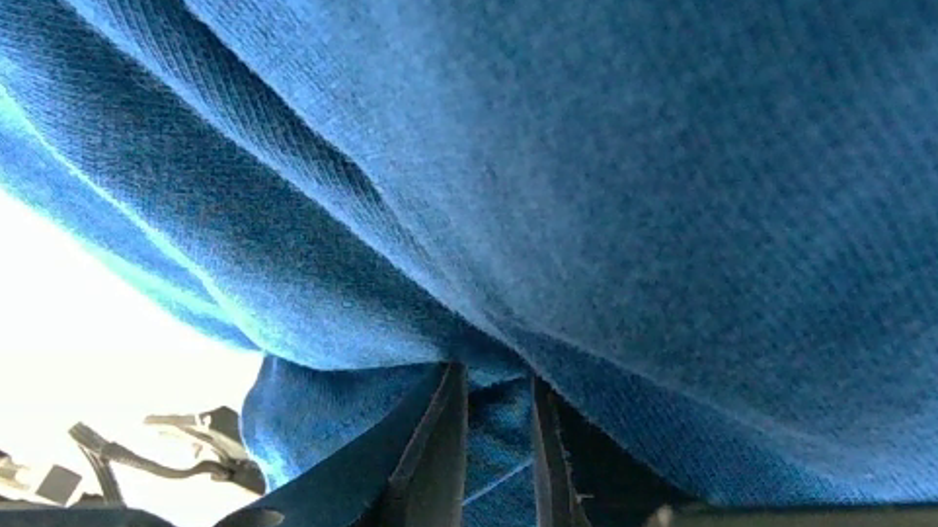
Q1. Fingertips to the t-shirt at [679, 88], what's the distance?
A) 17.8 centimetres B) 10.0 centimetres
A1. B)

